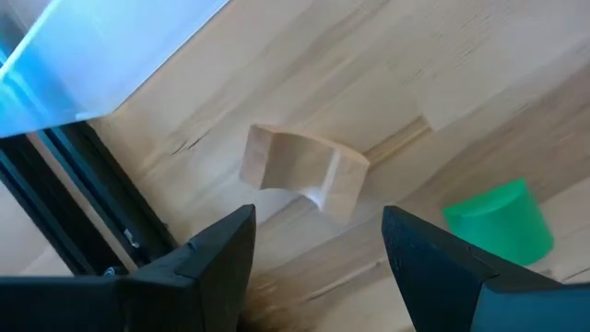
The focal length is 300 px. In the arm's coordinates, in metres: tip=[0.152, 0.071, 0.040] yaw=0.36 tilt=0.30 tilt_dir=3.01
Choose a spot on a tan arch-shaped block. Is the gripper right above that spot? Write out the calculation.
Tan arch-shaped block: pixel (300, 162)
Spot straight below the gripper: (339, 189)
Gap right in the picture ≈ -0.021 m
Gap up in the picture ≈ 0.012 m
Picture right, in the arm's axes = (cos(yaw), sin(yaw)) = (cos(0.36), sin(0.36)) = (0.936, 0.352)
Picture up, in the arm's axes = (-sin(yaw), cos(yaw)) = (-0.352, 0.936)
Move = gap right × picture right + gap up × picture up = -0.021 × (0.936, 0.352) + 0.012 × (-0.352, 0.936) = (-0.024, 0.004) m
Goal = tip + move = (0.152, 0.071) + (-0.024, 0.004) = (0.128, 0.075) m
Length of the move = √((-0.024)² + 0.004²) = 0.024 m
Lined up (within 0.02 m)? 0.024 ≥ 0.02, so no
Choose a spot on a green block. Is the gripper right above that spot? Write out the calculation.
Green block: pixel (496, 220)
Spot straight below the gripper: (339, 189)
Gap right in the picture ≈ 0.071 m
Gap up in the picture ≈ -0.010 m
Picture right, in the arm's axes = (cos(yaw), sin(yaw)) = (cos(0.36), sin(0.36)) = (0.936, 0.352)
Picture up, in the arm's axes = (-sin(yaw), cos(yaw)) = (-0.352, 0.936)
Move = gap right × picture right + gap up × picture up = 0.071 × (0.936, 0.352) + (-0.010) × (-0.352, 0.936) = (0.070, 0.016) m
Goal = tip + move = (0.152, 0.071) + (0.070, 0.016) = (0.222, 0.087) m
Length of the move = √(0.070² + 0.016²) = 0.072 m
Lined up (within 0.02 m)? 0.072 ≥ 0.02, so no
